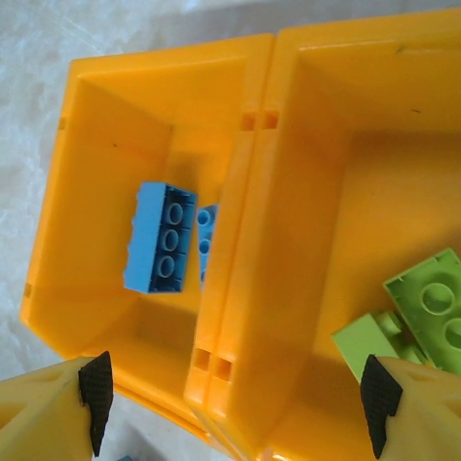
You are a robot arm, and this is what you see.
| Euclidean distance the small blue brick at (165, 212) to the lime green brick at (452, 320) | 0.154 m |
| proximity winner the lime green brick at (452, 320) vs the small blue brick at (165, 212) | the lime green brick |
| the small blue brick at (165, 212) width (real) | 0.036 m |
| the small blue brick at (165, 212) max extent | 0.062 m |
